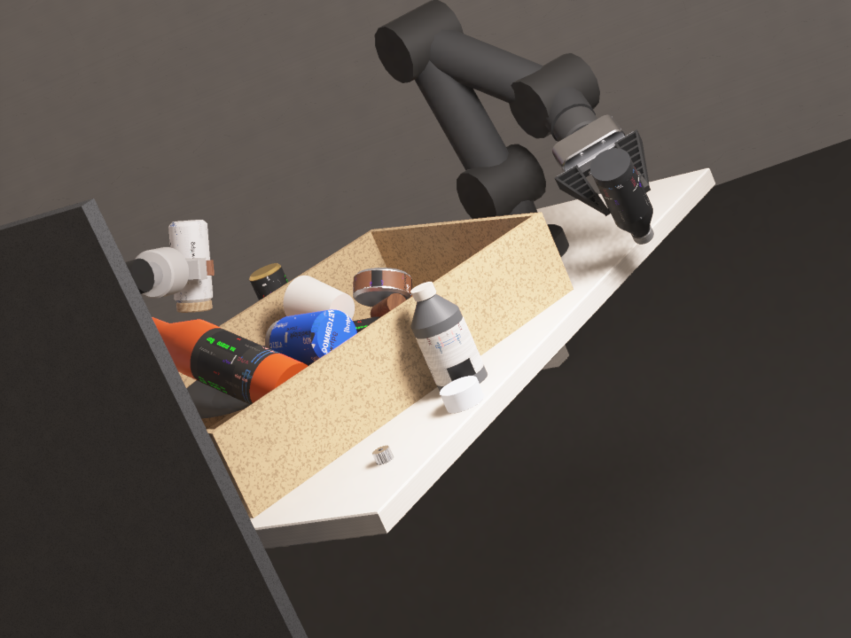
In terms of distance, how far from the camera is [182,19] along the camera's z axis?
19.422 feet

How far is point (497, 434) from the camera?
462.7 centimetres

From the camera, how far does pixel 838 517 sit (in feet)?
11.57

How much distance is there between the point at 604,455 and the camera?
13.908 ft

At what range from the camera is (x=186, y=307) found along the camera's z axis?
10.059ft

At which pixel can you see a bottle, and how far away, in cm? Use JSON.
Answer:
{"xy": [444, 338], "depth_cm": 246.7}

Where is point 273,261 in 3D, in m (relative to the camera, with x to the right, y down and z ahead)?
(-0.482, -0.181, 6.157)

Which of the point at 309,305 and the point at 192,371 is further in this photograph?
the point at 309,305

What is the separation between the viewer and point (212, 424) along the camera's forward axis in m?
2.79

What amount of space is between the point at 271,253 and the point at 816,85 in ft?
5.79

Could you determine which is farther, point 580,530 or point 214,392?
point 580,530

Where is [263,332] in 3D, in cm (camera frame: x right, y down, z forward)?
(-23.7, 2.0, 285.2)

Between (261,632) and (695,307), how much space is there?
2954 mm

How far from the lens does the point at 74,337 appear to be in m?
2.02

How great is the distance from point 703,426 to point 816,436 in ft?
1.11

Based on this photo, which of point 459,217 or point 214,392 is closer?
point 214,392

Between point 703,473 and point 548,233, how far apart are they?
1.40 m

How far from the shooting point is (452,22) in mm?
2834
